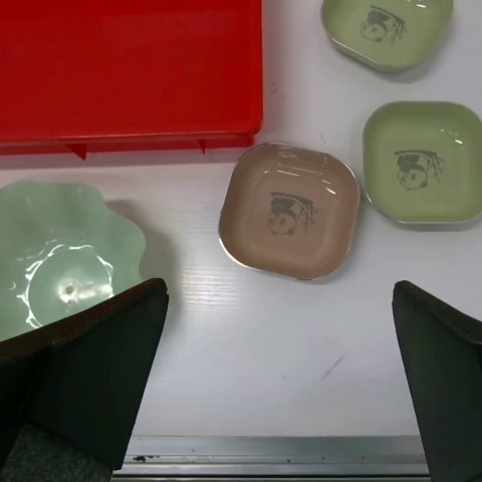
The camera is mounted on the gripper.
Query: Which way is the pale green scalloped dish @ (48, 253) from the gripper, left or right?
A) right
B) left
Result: B)
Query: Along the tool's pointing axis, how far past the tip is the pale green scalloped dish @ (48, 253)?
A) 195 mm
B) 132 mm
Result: A)
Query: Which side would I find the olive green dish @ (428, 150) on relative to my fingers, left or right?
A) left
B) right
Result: B)
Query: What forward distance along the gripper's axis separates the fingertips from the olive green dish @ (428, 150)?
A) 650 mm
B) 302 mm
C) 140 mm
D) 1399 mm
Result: B)
